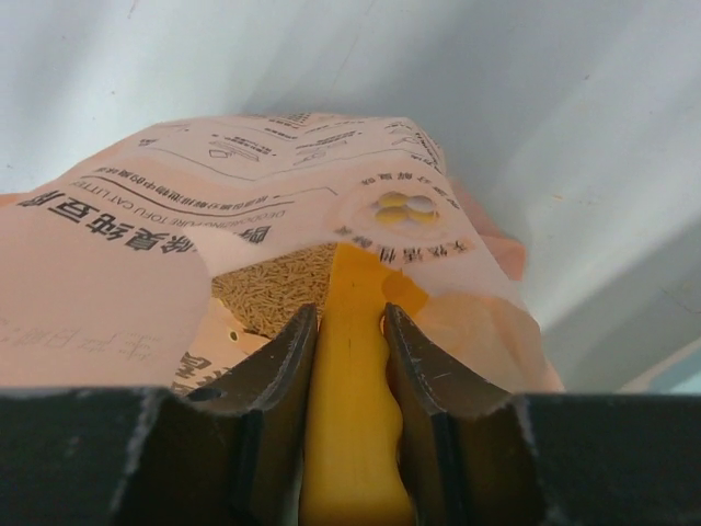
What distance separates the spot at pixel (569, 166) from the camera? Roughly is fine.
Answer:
approx. 28 cm
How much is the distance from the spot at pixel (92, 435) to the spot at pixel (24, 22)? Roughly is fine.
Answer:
approx. 56 cm
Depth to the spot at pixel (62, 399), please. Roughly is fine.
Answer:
approx. 3 cm
